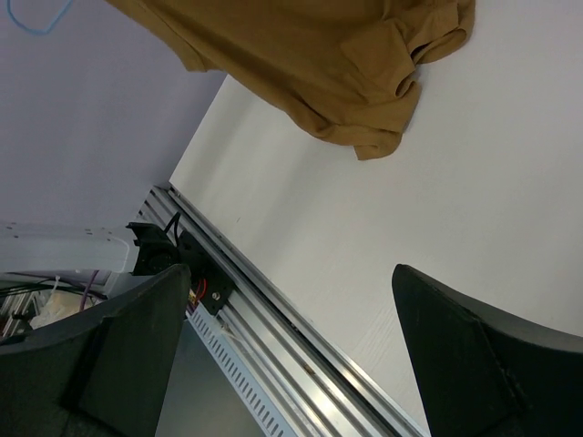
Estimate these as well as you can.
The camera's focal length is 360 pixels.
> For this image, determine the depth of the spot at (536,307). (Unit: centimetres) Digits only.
34.9
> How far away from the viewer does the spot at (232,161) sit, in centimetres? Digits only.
70.7
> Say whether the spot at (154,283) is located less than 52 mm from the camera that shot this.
No
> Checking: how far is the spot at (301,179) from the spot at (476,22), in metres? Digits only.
0.325
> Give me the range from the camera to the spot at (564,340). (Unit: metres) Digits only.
0.067
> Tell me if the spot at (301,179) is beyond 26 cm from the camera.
Yes
